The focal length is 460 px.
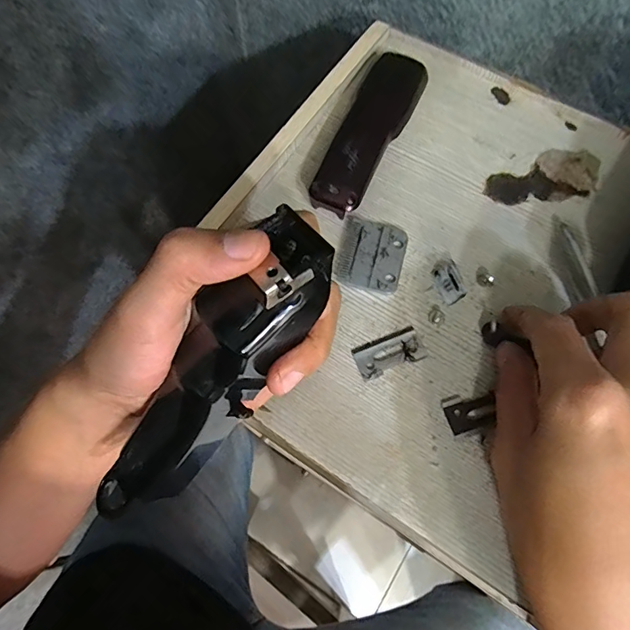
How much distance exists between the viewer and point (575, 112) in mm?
318

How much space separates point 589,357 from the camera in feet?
0.618

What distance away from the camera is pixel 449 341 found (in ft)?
0.880

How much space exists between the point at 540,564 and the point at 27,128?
47.8 centimetres

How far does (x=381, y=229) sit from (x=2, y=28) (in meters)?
0.325

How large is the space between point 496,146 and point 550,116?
0.158 feet

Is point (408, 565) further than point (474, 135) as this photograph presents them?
Yes

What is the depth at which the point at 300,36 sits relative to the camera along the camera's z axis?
0.454 metres

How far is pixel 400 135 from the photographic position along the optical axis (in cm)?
31.5

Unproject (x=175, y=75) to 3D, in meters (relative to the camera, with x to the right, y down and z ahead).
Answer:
(-0.158, -0.272, 0.517)

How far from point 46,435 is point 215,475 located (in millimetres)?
358

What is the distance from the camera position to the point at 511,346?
247 mm

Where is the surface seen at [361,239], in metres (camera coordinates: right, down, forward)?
(0.029, -0.048, 0.288)

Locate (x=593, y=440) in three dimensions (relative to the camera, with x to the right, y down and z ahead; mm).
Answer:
(104, 47, 170)

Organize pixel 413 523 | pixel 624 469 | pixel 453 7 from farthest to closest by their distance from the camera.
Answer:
pixel 453 7
pixel 413 523
pixel 624 469

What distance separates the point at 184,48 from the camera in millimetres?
510

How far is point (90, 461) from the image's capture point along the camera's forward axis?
0.270m

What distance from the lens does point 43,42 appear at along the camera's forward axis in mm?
374

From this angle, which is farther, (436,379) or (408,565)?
(408,565)

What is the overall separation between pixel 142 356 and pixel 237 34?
0.450 meters

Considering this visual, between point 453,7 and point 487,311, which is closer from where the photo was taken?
point 487,311

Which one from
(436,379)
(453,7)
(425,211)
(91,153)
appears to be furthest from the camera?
(91,153)

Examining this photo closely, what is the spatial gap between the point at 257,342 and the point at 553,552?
0.138 metres
